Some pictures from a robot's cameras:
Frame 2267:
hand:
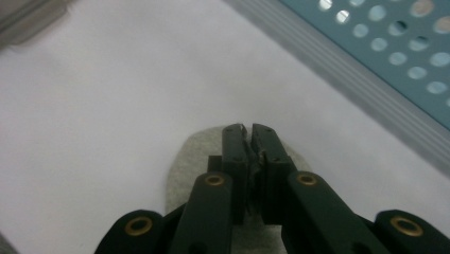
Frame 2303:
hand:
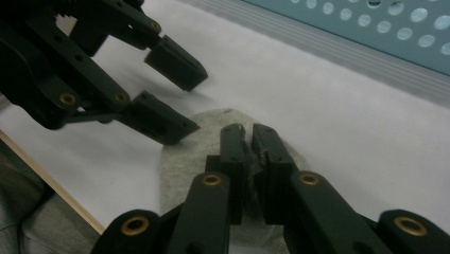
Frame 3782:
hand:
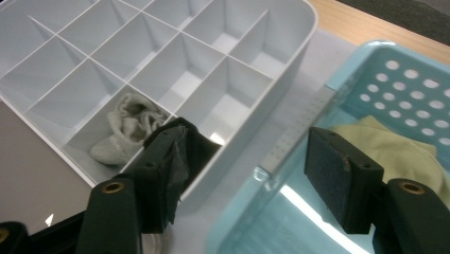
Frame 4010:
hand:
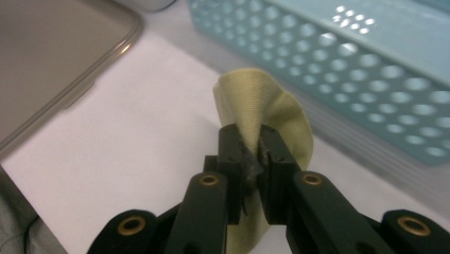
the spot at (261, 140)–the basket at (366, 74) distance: 0.11 metres.
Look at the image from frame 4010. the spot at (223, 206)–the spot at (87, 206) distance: 0.17 metres.
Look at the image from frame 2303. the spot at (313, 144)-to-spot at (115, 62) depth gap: 0.05 metres.
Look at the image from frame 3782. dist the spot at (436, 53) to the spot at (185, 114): 0.32 metres.
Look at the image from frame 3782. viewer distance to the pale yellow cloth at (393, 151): 0.20 metres.
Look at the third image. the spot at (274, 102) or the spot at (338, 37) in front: The spot at (274, 102).
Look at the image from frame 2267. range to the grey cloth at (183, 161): 0.12 metres.
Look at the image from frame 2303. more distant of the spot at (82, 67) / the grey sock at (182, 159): The grey sock at (182, 159).
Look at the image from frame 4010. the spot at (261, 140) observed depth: 0.09 metres.
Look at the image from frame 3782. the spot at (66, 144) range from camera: 0.20 metres.
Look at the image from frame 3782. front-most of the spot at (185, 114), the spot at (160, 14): The spot at (185, 114).
